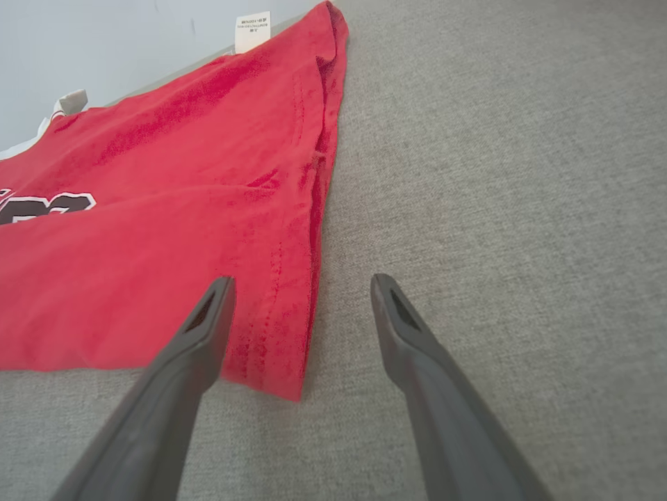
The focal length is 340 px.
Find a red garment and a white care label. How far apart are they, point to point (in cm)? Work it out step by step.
Red garment: at (183, 172), depth ≈ 19.3 cm
White care label: at (254, 25), depth ≈ 23.9 cm
Offset in the image plane ≈ 12.4 cm
Depth offset = 23.9 − 19.3 = 4.6 cm
Total distance = √(offset in the image plane² + depth offset²) = √(12.4² + 4.6²) = 13.2 cm
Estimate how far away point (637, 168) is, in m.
0.115
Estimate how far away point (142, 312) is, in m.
0.149
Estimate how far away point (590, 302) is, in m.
0.100
